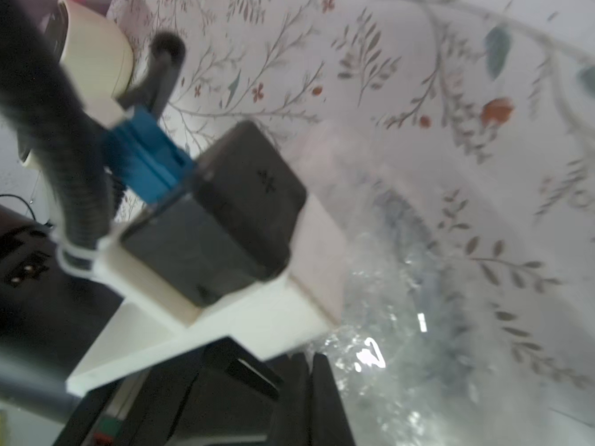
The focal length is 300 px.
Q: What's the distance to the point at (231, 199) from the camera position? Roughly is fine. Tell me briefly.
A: Maybe 6 centimetres.
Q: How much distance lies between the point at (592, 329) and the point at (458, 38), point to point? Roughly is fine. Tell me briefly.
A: Estimated: 13 centimetres.
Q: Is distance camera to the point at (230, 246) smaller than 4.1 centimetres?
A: no
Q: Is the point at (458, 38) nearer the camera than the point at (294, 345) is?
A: no
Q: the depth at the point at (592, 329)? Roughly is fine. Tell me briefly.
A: I'd say 10 centimetres.
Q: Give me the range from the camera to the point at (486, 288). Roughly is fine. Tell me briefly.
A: About 13 centimetres from the camera.
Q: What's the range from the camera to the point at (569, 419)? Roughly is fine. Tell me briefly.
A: 11 centimetres, roughly.
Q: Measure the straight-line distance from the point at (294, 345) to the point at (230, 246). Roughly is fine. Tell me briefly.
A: About 3 centimetres apart.
